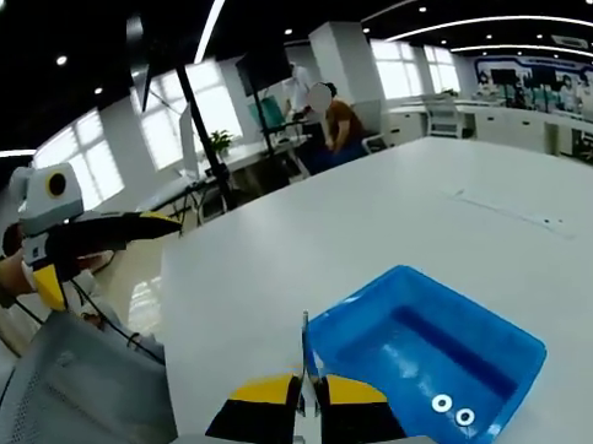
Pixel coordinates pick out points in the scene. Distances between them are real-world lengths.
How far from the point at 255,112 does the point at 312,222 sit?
5.352ft

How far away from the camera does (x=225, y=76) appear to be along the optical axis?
373.4 centimetres

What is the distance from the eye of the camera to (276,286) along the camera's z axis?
0.352m

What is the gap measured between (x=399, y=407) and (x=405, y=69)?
5.799 meters

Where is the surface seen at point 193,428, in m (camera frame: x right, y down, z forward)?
(-0.101, 0.191, 0.173)

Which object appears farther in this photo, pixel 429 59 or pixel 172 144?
pixel 429 59

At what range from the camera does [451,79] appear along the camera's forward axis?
4.884m

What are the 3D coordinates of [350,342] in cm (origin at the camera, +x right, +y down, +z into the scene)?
(5.1, 11.4, 22.4)

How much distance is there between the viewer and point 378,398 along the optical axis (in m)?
0.073

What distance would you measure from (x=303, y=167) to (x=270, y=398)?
2260 millimetres

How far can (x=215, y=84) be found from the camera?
12.178ft

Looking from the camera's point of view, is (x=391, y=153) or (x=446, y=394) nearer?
(x=446, y=394)

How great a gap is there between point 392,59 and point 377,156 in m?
4.784

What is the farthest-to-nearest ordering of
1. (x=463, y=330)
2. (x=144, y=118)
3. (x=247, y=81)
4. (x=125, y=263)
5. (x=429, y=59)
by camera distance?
(x=429, y=59)
(x=144, y=118)
(x=125, y=263)
(x=247, y=81)
(x=463, y=330)

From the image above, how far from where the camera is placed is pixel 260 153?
6.748ft

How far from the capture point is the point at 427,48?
4.432m

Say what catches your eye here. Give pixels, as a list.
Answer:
- tweezers (305, 356)

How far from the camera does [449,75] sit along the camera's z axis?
15.907ft
